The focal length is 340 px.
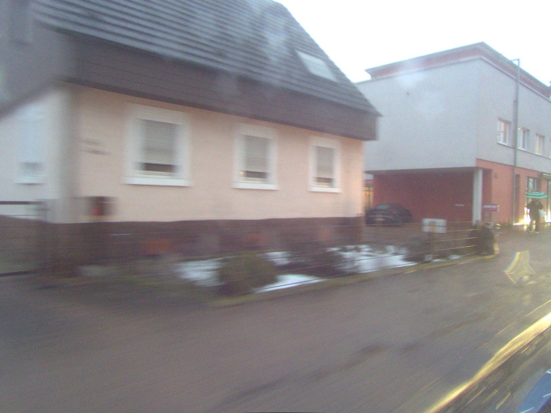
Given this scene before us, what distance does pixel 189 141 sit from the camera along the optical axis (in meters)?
7.90

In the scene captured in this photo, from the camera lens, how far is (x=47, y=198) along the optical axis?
652 centimetres

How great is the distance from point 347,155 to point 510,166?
13.2 metres

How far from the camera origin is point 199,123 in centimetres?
806

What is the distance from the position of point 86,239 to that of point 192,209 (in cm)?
223

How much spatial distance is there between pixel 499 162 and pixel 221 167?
16295 millimetres

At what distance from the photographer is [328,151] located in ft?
34.8

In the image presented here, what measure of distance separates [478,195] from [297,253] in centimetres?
1447

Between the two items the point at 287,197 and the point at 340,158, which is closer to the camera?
the point at 287,197

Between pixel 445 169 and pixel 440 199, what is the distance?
221 centimetres

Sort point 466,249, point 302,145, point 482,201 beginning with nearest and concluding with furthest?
point 466,249 < point 302,145 < point 482,201

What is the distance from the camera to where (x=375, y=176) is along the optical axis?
23.1 m

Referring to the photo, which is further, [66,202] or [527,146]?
[527,146]

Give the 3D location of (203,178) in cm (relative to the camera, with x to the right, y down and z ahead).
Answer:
(-172, -64, 815)

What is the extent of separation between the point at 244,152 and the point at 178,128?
1792mm

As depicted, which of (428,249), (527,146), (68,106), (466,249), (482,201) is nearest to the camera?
(68,106)

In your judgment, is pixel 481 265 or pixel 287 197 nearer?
pixel 481 265

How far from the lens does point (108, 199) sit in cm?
684

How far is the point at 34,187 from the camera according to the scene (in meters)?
7.48

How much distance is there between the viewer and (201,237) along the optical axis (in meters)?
8.06

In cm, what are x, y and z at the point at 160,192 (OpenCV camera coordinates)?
(-252, -30, 756)

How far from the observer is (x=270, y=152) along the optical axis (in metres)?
9.33

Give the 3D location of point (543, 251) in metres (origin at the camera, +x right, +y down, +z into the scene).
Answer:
(8.07, 1.31, 10.13)
